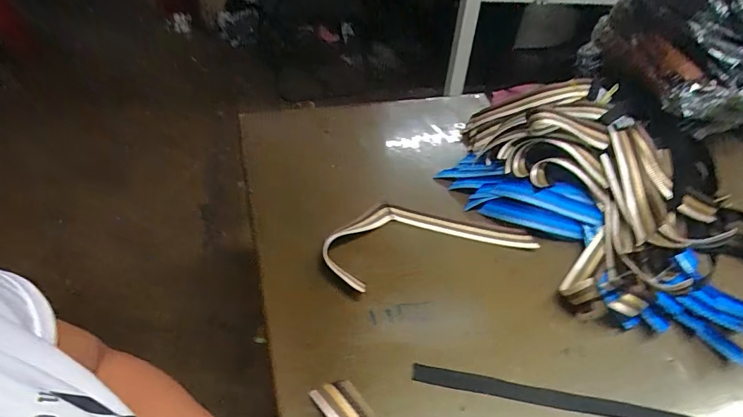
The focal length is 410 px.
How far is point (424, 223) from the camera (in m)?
0.481
